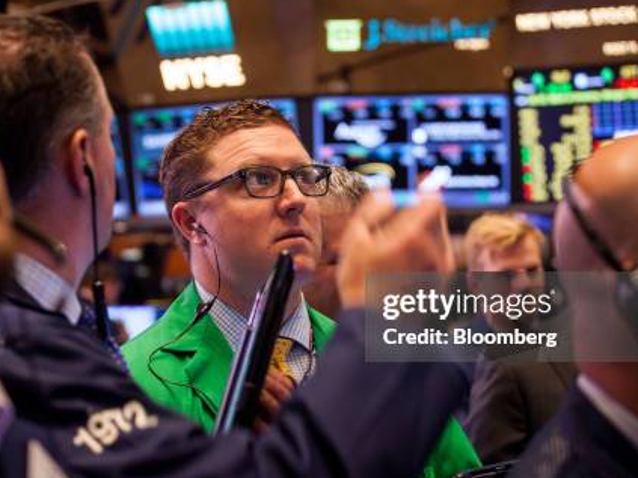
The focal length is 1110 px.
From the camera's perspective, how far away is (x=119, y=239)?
7.12 m

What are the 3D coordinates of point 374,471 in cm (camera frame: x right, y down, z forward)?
(6, 26, 126)

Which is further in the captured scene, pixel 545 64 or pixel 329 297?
pixel 545 64

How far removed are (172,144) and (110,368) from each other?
3.70 ft

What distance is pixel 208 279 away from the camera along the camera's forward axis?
2.30 meters

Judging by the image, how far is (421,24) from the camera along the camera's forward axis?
579 centimetres

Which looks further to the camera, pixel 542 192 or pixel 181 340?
pixel 542 192

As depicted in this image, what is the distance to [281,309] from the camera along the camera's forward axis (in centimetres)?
158

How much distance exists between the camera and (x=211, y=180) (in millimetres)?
2265

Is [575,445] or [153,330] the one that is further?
[153,330]

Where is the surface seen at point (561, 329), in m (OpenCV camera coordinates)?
(0.34, 0.13, 1.56)

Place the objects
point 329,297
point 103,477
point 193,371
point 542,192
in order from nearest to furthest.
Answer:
point 103,477 < point 193,371 < point 329,297 < point 542,192

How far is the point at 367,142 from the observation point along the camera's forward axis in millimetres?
5791

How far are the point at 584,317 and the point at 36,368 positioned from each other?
2.26ft

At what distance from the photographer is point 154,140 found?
237 inches

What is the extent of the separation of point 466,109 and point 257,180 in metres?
3.72

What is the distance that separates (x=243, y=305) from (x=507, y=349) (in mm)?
586

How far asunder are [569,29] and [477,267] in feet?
7.12

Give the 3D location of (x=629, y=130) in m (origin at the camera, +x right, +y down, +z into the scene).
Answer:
(1.60, -0.56, 5.76)

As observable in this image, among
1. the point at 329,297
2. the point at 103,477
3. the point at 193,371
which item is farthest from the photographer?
the point at 329,297

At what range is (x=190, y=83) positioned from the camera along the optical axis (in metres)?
5.92

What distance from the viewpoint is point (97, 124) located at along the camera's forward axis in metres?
1.52

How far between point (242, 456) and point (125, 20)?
5038 mm
